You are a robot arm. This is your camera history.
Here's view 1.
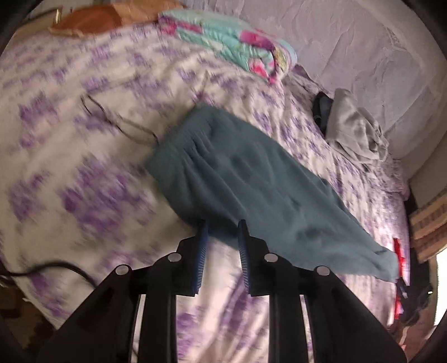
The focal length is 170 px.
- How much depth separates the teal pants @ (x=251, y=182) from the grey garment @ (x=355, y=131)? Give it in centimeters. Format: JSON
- {"result_cm": 19.8}
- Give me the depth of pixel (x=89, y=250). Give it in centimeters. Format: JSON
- {"result_cm": 8.2}
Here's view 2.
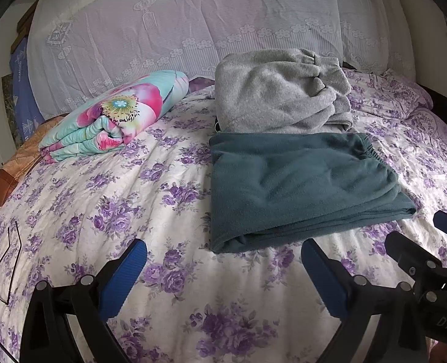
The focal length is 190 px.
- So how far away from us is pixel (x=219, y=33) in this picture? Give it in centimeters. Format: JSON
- {"result_cm": 51.9}
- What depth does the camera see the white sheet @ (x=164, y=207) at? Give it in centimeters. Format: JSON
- {"result_cm": 21.1}
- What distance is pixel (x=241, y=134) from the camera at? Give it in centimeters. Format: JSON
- {"result_cm": 26.3}
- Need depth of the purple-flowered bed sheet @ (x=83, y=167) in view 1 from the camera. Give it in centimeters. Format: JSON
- {"result_cm": 10.5}
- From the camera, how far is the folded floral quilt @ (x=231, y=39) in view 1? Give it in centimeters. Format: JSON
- {"result_cm": 34.4}
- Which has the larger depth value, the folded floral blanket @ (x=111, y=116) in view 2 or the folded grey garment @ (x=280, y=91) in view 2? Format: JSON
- {"result": "folded floral blanket"}
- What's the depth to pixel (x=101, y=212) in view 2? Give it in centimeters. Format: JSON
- {"result_cm": 20.4}
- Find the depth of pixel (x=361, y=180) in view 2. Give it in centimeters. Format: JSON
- {"result_cm": 17.9}
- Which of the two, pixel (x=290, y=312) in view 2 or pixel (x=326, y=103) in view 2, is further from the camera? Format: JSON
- {"result": "pixel (x=326, y=103) in view 2"}
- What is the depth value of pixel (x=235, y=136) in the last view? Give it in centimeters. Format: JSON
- {"result_cm": 26.3}
